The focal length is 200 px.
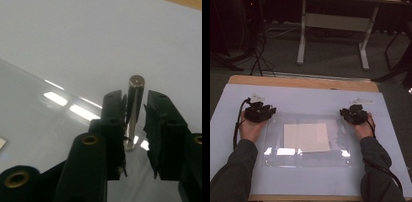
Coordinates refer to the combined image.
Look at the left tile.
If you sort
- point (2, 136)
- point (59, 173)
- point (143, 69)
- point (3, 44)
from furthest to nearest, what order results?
point (3, 44)
point (143, 69)
point (2, 136)
point (59, 173)

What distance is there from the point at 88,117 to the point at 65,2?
15.5 centimetres

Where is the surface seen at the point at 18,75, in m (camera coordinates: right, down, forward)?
(-0.070, -0.022, 0.179)

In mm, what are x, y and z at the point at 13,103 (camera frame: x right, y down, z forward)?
(-68, 1, 163)

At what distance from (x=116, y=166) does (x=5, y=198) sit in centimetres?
4.0

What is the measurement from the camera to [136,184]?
121 mm

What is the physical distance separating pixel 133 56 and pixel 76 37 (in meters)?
0.06

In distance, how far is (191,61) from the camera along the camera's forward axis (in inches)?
6.71

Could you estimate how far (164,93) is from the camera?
0.509ft

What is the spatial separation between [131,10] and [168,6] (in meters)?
0.04

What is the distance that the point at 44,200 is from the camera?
0.06m

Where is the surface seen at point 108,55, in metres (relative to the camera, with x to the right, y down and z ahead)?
(0.007, -0.040, 0.182)

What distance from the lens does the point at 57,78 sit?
0.17 metres

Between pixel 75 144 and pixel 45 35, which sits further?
pixel 45 35

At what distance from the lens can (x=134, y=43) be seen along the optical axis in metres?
0.19

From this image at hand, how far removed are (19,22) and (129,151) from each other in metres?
0.18

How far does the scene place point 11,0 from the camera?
24.7 centimetres

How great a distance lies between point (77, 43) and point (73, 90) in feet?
0.18

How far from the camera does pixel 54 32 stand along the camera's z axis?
8.13 inches

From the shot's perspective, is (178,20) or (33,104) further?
(178,20)

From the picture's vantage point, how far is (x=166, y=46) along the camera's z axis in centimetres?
18.3

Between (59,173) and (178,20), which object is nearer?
(59,173)

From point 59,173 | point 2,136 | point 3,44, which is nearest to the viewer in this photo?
point 59,173
